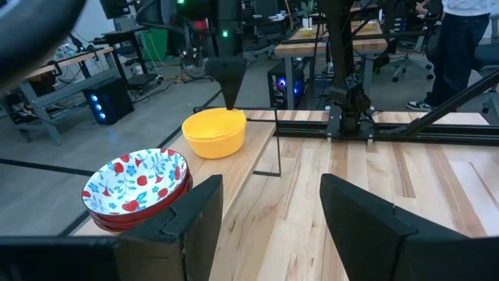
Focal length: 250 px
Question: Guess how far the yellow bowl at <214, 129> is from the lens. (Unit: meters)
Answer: Roughly 0.487 m from the viewpoint.

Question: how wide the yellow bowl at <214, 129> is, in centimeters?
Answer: About 10.6 cm.

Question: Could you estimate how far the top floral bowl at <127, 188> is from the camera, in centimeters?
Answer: 33.8 cm, roughly.

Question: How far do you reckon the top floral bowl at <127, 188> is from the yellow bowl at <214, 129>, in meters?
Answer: It's about 0.197 m.

